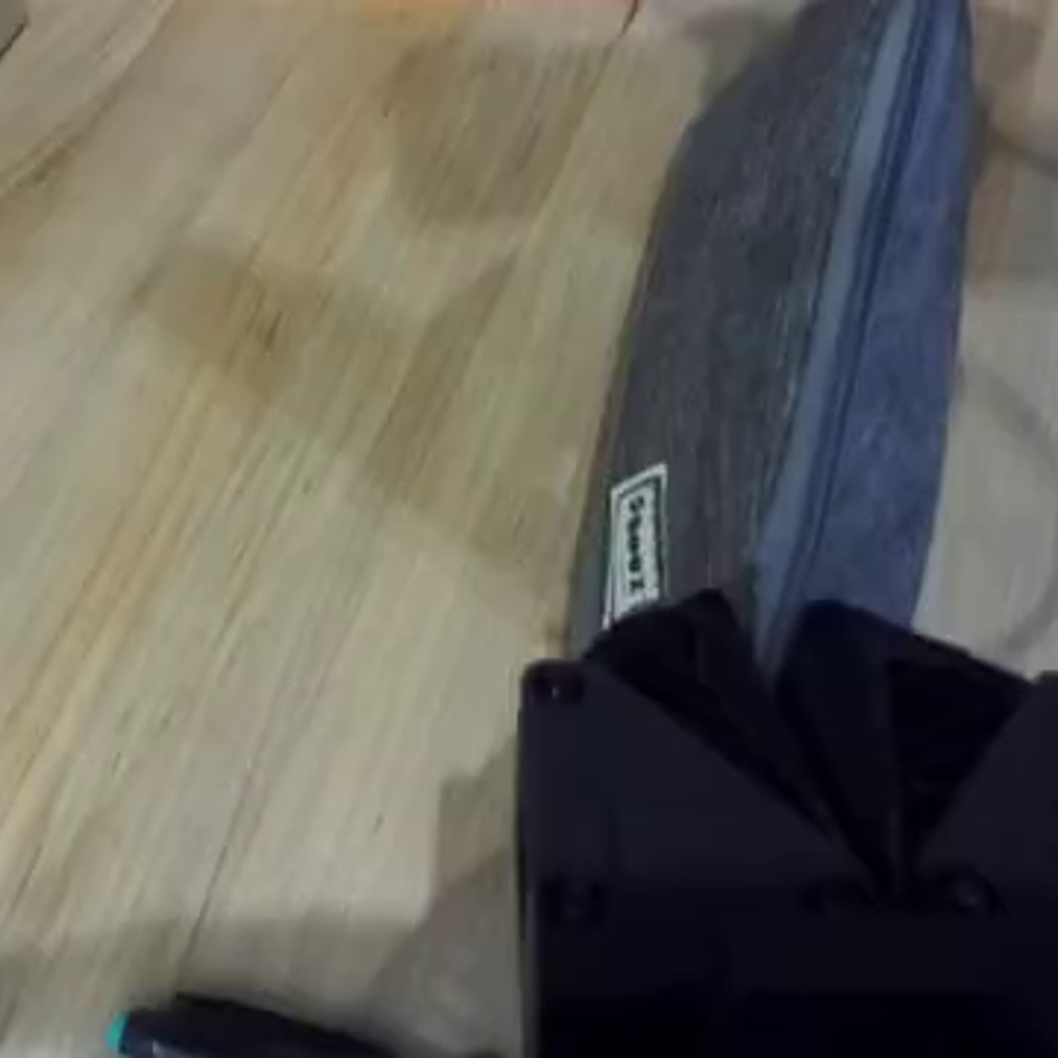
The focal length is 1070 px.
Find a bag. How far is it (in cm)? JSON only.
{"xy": [771, 454], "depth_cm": 20.5}
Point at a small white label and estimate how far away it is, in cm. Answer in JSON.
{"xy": [639, 498], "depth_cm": 23.3}
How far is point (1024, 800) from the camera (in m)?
0.115
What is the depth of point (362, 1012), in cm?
23.5
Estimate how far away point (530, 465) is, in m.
0.291
